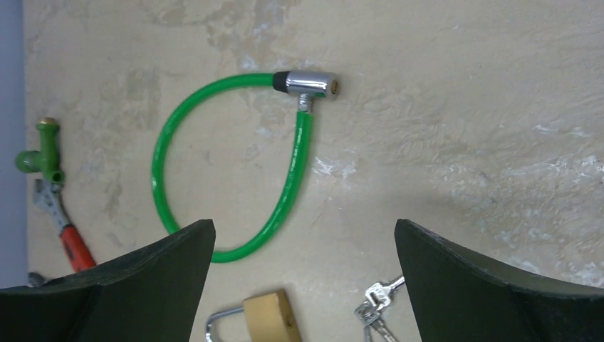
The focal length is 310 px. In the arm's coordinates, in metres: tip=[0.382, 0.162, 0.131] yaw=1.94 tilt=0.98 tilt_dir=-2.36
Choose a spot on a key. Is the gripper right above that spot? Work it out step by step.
Key: pixel (378, 293)
Going straight down, the gripper lands at: (379, 214)
Gap right in the picture ≈ -0.003 m
Gap up in the picture ≈ -0.063 m
Picture right, in the arm's axes = (cos(yaw), sin(yaw)) = (cos(1.94), sin(1.94)) = (-0.361, 0.933)
Picture up, in the arm's axes = (-sin(yaw), cos(yaw)) = (-0.933, -0.361)
Move = gap right · picture right + gap up · picture up = -0.003 · (-0.361, 0.933) + (-0.063) · (-0.933, -0.361) = (0.060, 0.020) m
New position = tip + move = (0.382, 0.162) + (0.060, 0.020) = (0.442, 0.182) m
Distance to move = √(0.060² + 0.020²) = 0.063 m
Lined up (within 0.02 m)? 0.063 ≥ 0.02, so no
